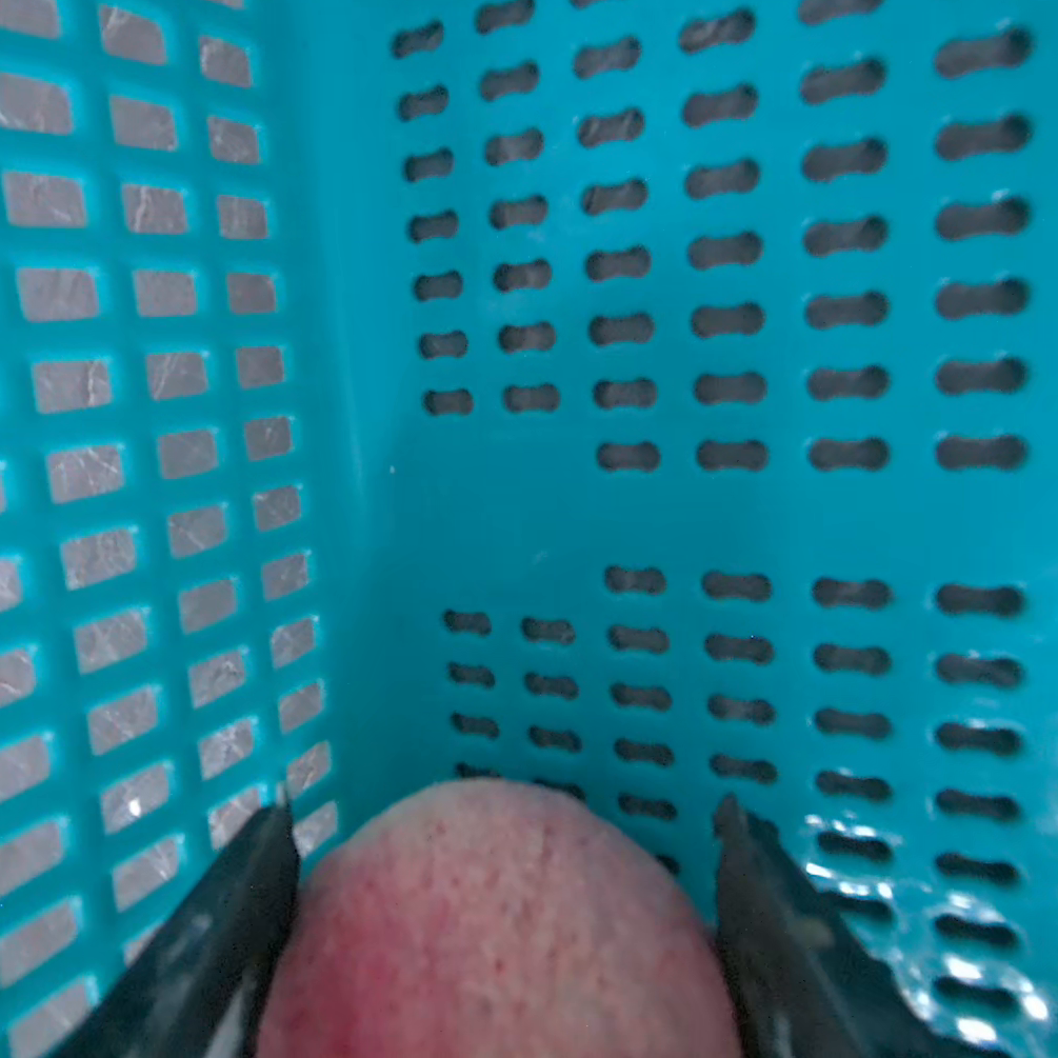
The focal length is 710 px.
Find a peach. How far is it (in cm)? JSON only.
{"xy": [494, 934], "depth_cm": 7.4}
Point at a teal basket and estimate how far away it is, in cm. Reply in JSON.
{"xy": [641, 307], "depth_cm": 10.2}
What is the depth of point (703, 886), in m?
0.110
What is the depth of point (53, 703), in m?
0.090
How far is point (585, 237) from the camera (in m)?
0.104
